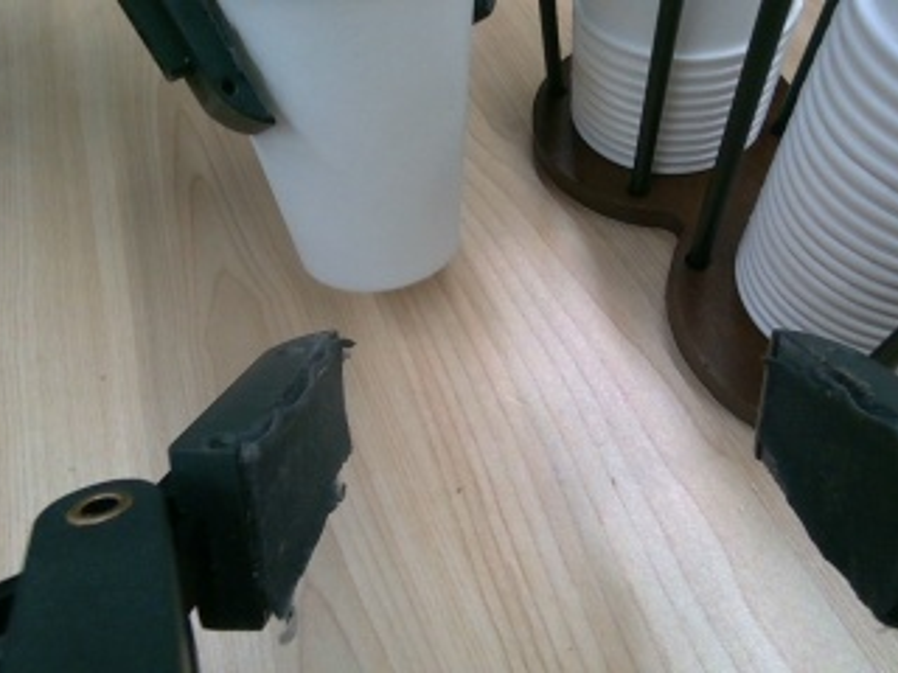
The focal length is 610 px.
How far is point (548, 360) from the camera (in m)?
0.21
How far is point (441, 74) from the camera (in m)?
0.15
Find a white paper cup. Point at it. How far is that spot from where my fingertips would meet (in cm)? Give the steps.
Where the fingertips would meet: at (552, 371), depth ≈ 11.2 cm
White paper cup: at (357, 63), depth ≈ 13.3 cm
Ahead = object depth - fingertip depth = 13.3 - 11.2 = 2.1 cm
Right of the fingertips ≈ -4.1 cm
Down from the fingertips ≈ -6.6 cm
Straight-line distance = sqrt(ahead^2 + right^2 + down^2) = sqrt(2.1^2 + (-4.1)^2 + (-6.6)^2) = 8.0 cm
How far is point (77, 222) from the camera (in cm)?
25.9
